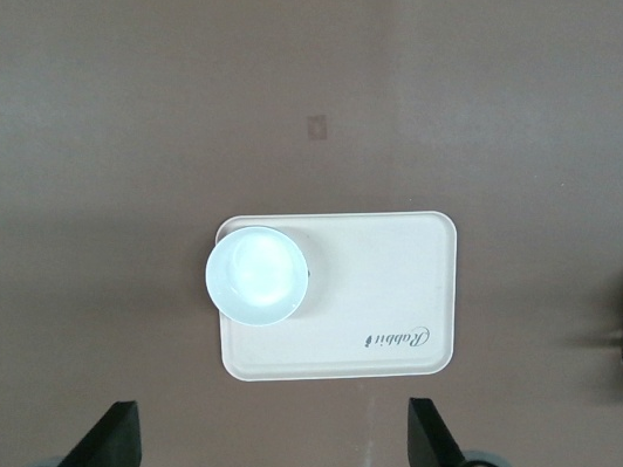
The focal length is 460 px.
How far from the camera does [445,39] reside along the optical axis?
55.2 cm

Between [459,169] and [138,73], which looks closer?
[138,73]

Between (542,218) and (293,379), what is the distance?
1.282ft

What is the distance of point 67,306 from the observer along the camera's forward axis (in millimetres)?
576

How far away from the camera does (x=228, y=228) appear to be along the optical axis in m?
0.570

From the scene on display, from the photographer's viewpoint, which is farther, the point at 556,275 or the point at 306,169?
the point at 556,275

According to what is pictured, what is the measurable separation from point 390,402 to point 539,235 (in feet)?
0.975

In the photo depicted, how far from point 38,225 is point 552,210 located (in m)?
0.656

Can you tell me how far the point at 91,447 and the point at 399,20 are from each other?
0.555 m

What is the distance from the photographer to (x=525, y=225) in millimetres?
592

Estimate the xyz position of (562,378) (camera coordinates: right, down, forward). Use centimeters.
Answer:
(34.8, 20.1, 62.8)

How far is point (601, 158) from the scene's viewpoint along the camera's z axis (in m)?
0.584

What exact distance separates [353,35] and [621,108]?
0.352m

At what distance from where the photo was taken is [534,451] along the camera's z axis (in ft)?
2.105

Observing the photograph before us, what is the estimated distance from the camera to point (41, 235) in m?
0.561

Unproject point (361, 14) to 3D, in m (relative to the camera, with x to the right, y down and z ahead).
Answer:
(0.059, -0.261, 0.542)

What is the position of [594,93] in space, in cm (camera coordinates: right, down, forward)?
(35.4, -17.6, 57.1)

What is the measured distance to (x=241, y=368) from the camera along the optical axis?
23.55 inches

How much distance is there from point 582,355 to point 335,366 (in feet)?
1.121

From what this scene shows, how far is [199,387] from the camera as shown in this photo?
60.2cm
